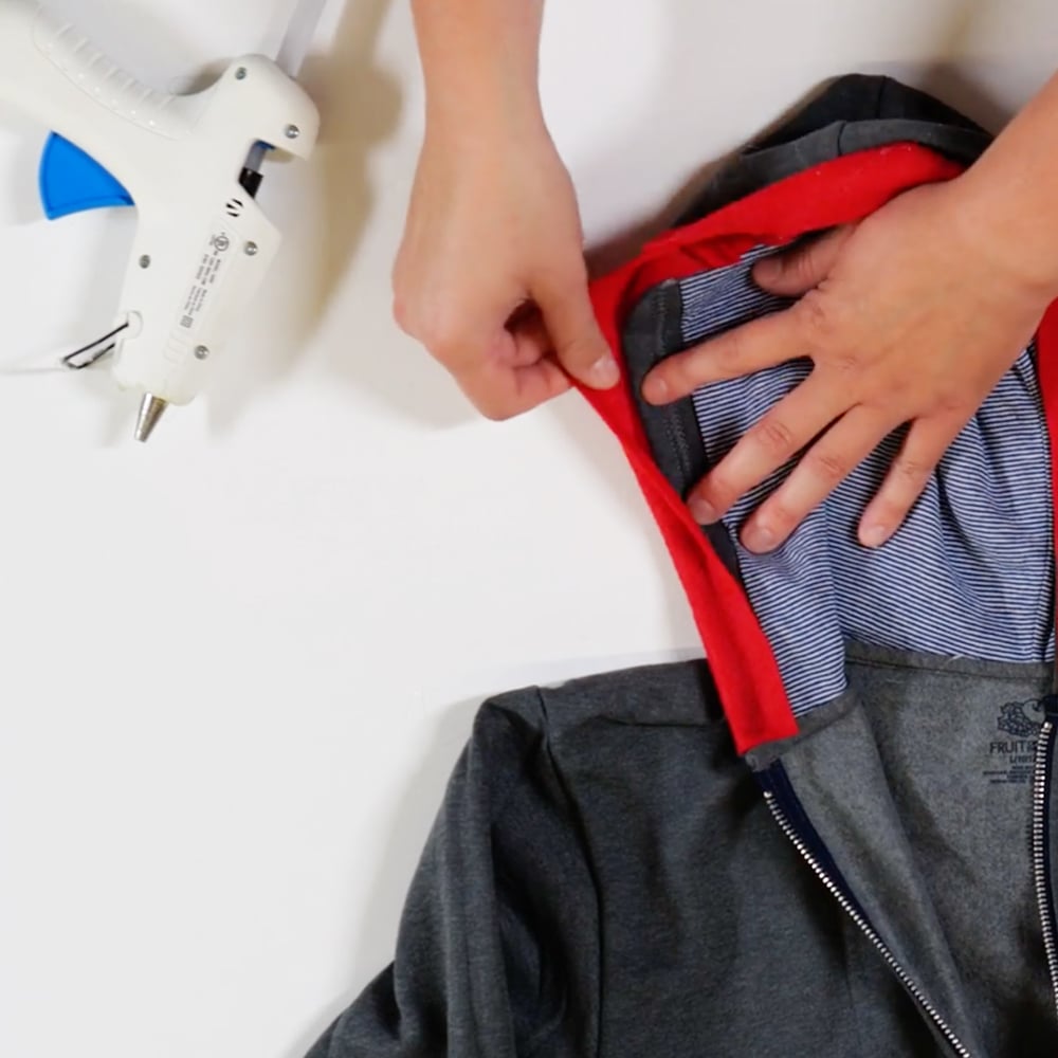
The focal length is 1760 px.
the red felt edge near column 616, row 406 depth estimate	771 mm
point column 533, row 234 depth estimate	697 mm
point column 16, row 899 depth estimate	836 mm
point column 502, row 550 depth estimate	839 mm
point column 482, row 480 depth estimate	832 mm
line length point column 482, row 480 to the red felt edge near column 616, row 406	91 mm
